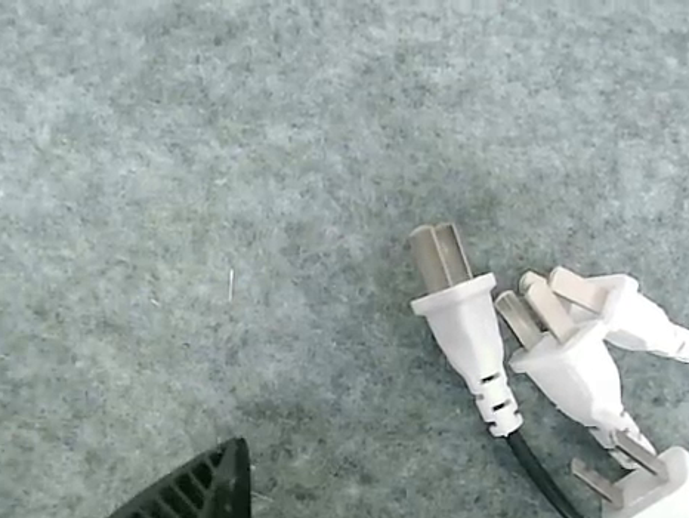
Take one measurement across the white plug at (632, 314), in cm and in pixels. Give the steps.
True span ≈ 1.3 cm
Endpoints: (612, 344), (645, 296)
Span in the image = √((645 − 612)² + (344 − 296)²) = 58 px
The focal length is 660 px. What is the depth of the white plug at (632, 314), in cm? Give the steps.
Distance = focal length × true span / span in the image = 660 × 1.3 / 58 = 14.8 cm
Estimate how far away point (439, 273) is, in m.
0.16
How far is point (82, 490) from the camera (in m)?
0.15
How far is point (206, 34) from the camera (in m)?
0.18
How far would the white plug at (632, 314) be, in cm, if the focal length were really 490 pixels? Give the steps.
Distance = focal length × true span / span in the image = 490 × 1.3 / 58 = 11.0 cm
